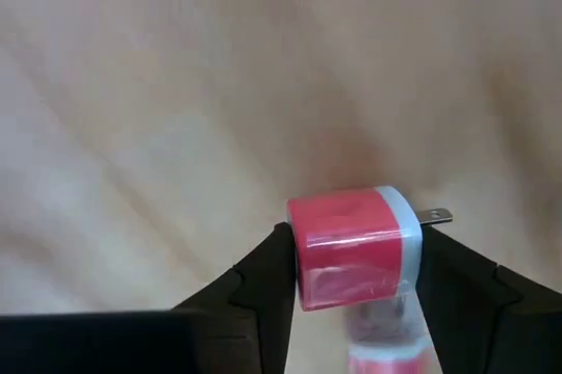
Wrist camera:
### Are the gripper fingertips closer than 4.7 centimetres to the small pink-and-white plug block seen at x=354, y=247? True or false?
True.

